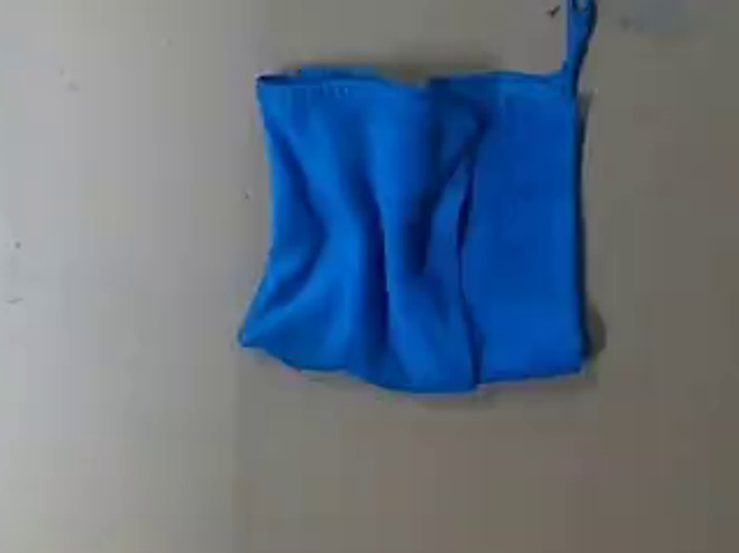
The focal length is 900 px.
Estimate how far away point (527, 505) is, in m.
0.458
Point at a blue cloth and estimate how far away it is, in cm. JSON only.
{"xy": [422, 267], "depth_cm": 41.8}
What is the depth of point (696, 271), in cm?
42.7
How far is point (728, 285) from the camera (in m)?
0.428
